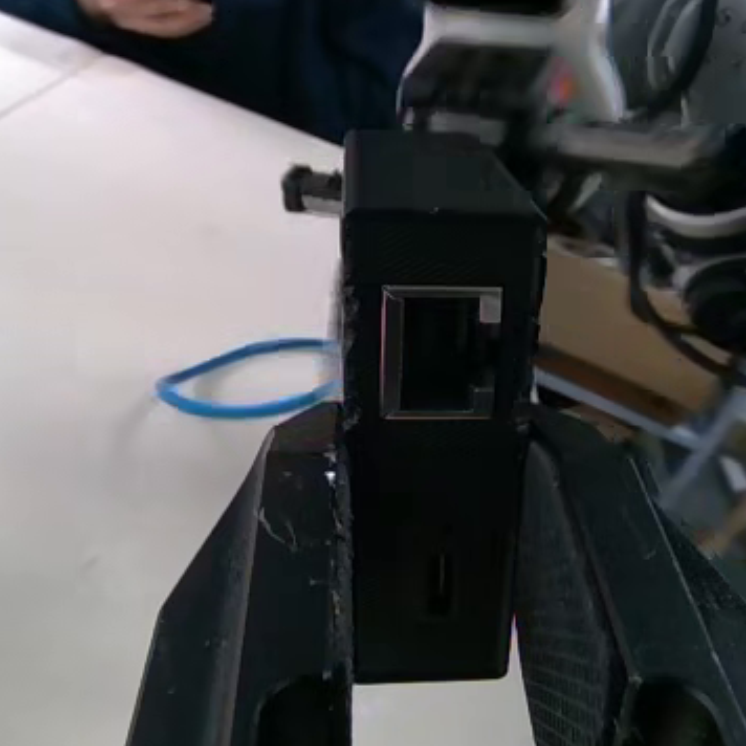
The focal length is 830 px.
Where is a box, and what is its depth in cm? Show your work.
Location: (434, 485)
Edge pixels: (344, 409), (527, 409)
Apparent span = 527 - 344 = 183 px
Physical span ~ 2.0 cm
Depth = focal length * physical span / apparent span = 830 * 2.0 / 183 = 9.1 cm
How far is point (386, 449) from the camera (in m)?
0.09
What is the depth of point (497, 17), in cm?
20.9
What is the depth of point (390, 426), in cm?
8.9
